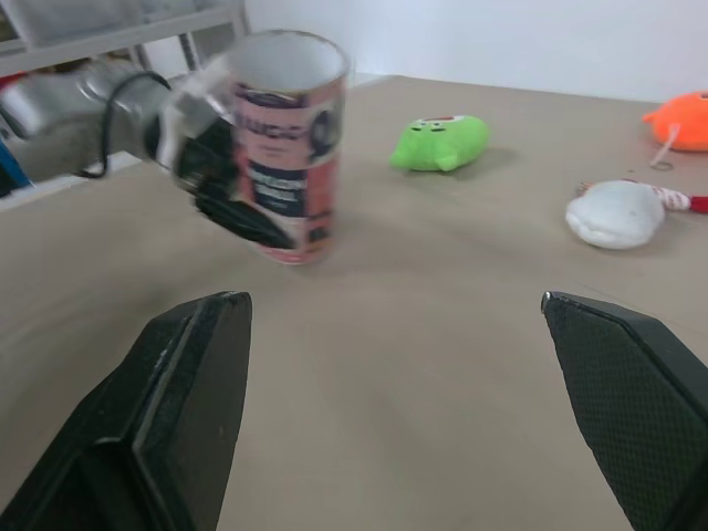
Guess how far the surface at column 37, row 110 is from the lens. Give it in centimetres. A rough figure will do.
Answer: 29 cm
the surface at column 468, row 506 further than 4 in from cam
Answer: yes
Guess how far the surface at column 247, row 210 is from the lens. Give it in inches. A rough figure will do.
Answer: 12 in
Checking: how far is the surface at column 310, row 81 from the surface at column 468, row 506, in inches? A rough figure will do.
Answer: 9 in
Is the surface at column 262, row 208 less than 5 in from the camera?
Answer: no
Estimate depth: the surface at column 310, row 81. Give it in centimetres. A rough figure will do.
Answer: 24 cm
